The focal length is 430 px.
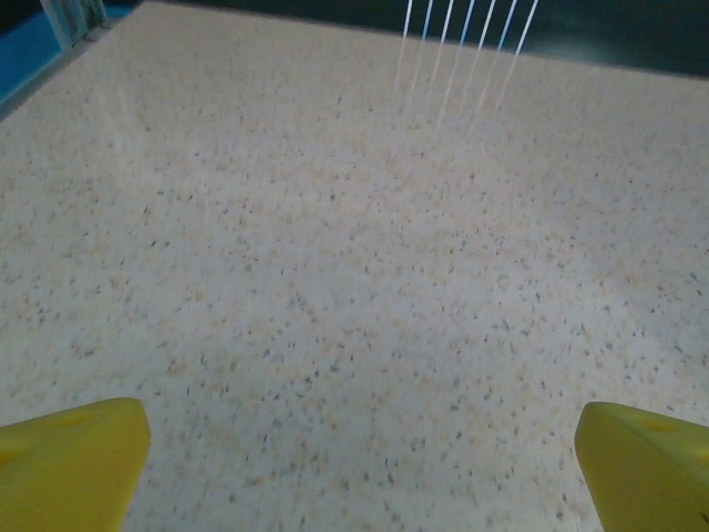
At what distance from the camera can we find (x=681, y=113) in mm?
366

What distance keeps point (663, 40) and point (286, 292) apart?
42.8 cm

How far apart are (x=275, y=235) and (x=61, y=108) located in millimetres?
192

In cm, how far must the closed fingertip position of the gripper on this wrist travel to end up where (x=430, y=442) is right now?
9.1

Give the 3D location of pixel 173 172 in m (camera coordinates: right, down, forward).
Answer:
(-0.110, -0.057, 0.261)

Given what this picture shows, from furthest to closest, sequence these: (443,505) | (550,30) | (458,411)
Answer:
(550,30)
(458,411)
(443,505)

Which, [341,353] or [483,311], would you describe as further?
[483,311]

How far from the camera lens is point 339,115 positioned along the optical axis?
31.7 centimetres

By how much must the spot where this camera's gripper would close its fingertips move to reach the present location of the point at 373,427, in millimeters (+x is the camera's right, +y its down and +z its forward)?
(7, 31, 80)

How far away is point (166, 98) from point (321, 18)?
7.36 inches

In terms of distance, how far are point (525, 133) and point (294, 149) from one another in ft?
0.573

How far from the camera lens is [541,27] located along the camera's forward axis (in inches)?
15.62

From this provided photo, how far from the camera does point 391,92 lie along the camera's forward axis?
0.345m

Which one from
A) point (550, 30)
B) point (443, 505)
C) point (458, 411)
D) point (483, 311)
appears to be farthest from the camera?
point (550, 30)

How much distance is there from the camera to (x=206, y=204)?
0.805ft

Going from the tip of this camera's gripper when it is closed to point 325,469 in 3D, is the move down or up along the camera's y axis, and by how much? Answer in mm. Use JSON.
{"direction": "down", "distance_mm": 42}

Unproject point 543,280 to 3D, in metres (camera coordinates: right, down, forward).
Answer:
(0.102, 0.008, 0.231)

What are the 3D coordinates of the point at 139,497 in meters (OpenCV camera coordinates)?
(-0.076, 0.081, 0.150)

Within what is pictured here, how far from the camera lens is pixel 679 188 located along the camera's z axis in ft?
0.972

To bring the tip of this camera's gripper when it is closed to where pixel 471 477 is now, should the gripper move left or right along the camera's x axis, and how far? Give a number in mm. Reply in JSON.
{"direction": "right", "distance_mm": 44}

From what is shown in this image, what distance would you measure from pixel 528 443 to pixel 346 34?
38.2cm

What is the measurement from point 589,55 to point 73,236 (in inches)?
18.00

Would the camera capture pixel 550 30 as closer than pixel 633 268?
No

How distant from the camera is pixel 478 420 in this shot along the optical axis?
0.587ft

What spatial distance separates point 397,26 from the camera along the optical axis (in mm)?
411

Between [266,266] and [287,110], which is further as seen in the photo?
[287,110]

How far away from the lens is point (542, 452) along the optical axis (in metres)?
0.172
